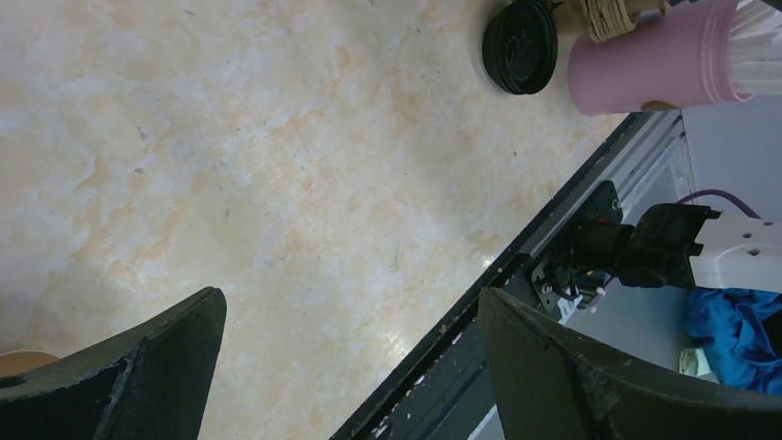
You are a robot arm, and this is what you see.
Q1. In which lateral direction, left or right, does the black lid seen at (521, 46) sit relative to the gripper?
A1. right

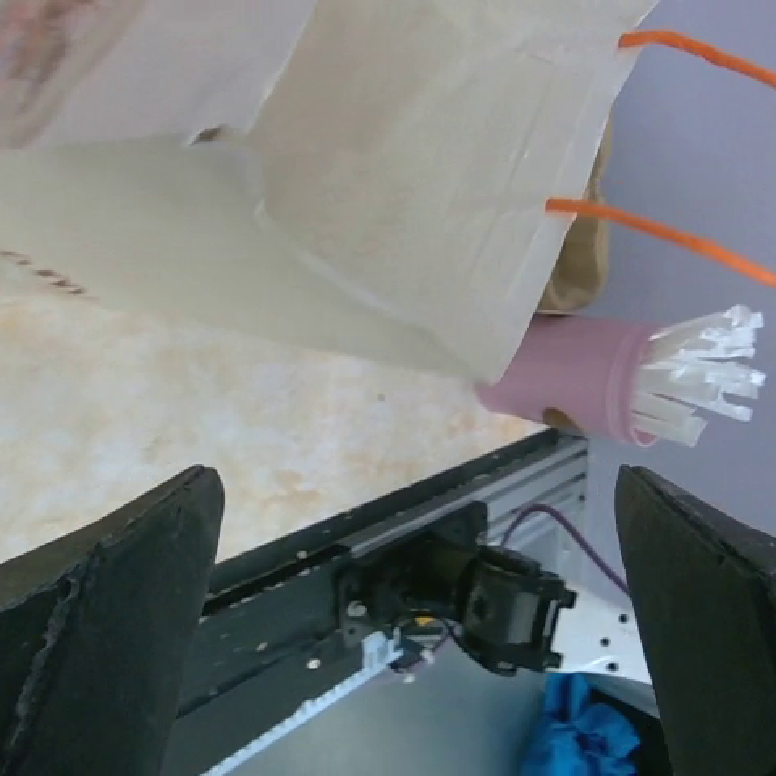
Q2. In which lateral direction, left or right, does the paper bag seen at (345, 230) sit relative to the gripper?
A2. left

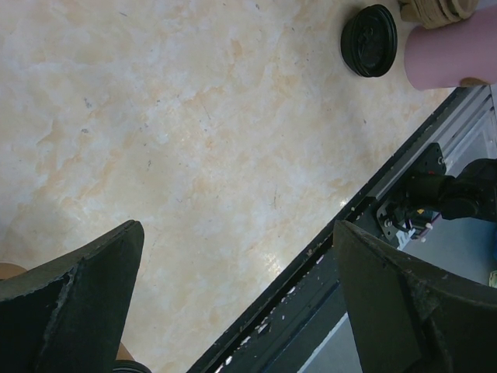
Q3. In which lateral direction, left or right, does the black lid sit relative to the gripper?
A3. right

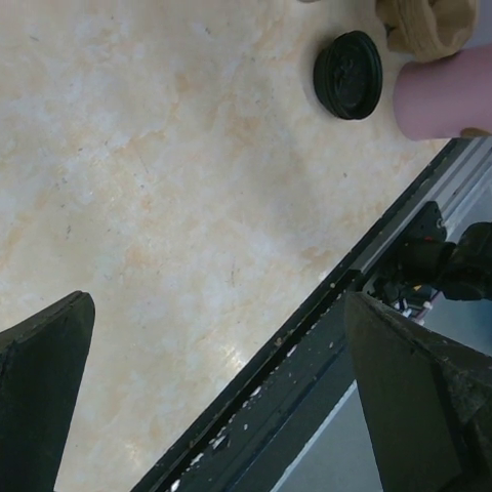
Q4. In which lateral direction, left or right, does the black lid sit relative to the gripper?
A4. right

